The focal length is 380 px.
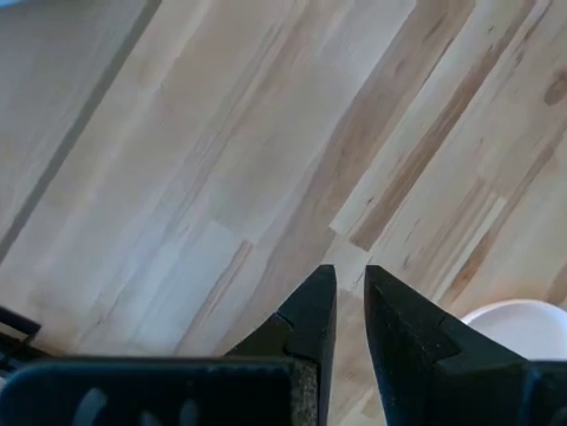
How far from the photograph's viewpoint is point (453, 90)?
12.75 inches

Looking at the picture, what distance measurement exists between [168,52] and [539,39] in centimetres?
31.9

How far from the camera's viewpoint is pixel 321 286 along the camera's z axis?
8.7 cm

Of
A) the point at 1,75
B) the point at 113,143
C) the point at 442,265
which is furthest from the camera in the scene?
the point at 442,265

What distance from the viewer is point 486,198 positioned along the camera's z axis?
0.341m

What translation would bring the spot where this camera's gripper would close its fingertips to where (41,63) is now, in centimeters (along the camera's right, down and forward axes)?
(-12.2, -8.3, 6.2)

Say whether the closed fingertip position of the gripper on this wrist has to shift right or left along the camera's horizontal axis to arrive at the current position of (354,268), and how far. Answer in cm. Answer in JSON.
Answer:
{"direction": "right", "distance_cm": 4.5}

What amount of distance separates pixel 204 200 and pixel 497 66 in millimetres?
282

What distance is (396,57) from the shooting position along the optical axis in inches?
12.49

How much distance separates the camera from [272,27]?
309 mm

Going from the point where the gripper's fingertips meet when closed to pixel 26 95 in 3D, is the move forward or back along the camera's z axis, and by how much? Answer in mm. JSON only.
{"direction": "forward", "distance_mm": 64}

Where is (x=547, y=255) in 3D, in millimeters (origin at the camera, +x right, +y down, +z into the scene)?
(261, 42, 353)

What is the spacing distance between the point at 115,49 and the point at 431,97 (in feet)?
0.836

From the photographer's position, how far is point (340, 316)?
35.0 centimetres

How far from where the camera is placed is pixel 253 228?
1.095 feet

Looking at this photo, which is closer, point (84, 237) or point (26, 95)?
point (26, 95)

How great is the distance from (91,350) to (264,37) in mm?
301

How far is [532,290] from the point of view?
0.358 m

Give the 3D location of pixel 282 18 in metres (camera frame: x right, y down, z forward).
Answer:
(0.000, -0.156, 0.308)

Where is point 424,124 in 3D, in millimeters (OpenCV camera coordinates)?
(125, -78, 327)

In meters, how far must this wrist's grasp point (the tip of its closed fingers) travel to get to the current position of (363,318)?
0.262

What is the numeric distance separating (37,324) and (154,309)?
9.4 centimetres

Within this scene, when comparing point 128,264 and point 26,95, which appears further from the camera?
point 128,264

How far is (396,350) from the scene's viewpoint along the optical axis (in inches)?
2.96

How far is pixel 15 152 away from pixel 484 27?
13.77 inches

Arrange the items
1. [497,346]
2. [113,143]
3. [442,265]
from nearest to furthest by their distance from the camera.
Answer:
[497,346]
[113,143]
[442,265]

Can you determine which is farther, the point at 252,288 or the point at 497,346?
the point at 252,288
